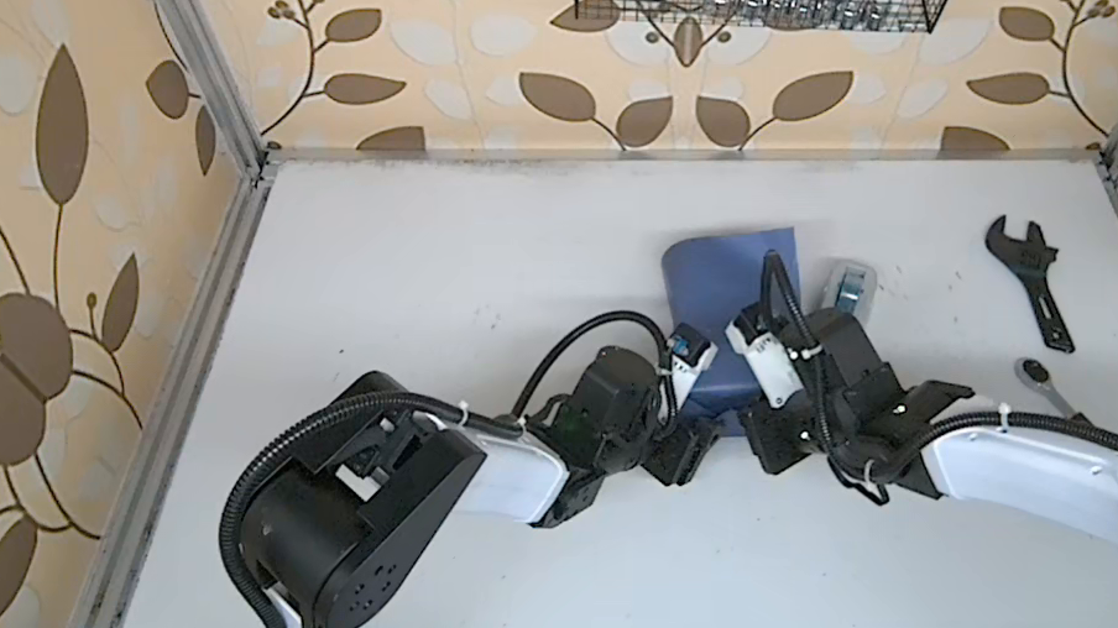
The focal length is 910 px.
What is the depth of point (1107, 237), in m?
1.146
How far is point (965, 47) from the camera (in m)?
1.128
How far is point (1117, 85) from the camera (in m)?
1.169
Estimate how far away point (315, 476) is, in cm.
51.8
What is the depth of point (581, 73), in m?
1.164
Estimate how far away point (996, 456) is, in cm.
59.0
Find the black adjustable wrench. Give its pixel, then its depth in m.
(1030, 256), 1.107 m
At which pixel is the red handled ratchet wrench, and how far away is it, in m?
(1028, 369), 1.004 m
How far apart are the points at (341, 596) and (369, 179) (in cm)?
82.7
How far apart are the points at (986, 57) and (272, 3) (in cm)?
87.3
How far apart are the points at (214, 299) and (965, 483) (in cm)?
91.0
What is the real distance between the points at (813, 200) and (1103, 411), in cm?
43.5
